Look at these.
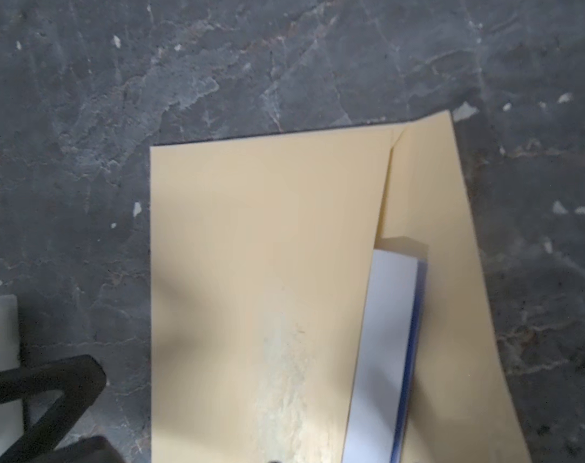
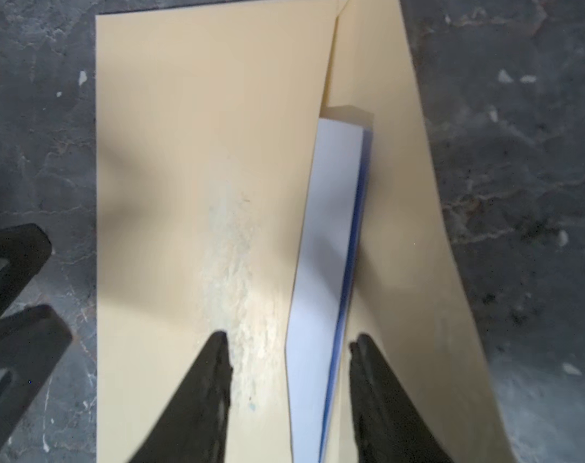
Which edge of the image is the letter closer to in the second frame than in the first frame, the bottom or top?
top

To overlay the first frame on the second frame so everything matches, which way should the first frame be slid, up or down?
up

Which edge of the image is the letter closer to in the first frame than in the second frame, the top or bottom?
bottom

